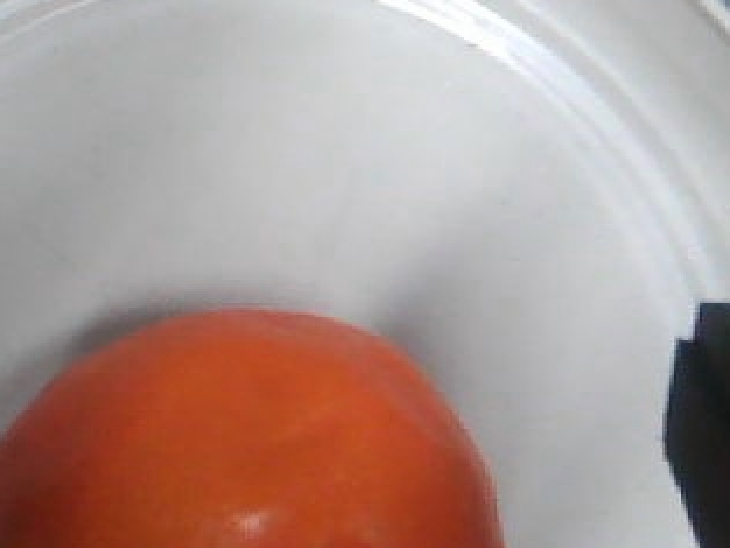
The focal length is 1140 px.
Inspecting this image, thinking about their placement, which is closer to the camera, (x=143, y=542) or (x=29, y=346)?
(x=143, y=542)

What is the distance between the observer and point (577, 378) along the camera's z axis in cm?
20.3

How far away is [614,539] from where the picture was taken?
199 millimetres

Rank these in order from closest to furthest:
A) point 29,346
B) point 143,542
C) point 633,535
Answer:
point 143,542
point 29,346
point 633,535

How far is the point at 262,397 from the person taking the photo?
133mm

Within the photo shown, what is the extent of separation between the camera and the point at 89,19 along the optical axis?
189 millimetres

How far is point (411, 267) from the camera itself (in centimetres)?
19.9

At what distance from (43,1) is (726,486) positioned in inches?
5.19

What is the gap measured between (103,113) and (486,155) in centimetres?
6.8

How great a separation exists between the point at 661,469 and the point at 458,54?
0.079 metres

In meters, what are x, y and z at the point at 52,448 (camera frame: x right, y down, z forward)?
(-0.035, 0.020, 0.132)

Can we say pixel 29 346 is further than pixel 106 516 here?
Yes

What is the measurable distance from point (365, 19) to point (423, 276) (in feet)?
0.154

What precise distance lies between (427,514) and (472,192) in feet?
0.276

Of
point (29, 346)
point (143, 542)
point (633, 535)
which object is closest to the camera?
point (143, 542)

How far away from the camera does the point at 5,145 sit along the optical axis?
184 mm

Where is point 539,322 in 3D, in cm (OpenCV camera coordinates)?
(3.0, 0.8, 20.4)

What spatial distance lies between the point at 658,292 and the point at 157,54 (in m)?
0.098

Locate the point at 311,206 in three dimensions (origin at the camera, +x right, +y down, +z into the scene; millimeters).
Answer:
(-9, -12, 197)

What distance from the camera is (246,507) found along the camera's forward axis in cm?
12.4

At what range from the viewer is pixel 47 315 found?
0.593 feet

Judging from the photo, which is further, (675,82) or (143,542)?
(675,82)

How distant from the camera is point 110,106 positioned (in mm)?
190
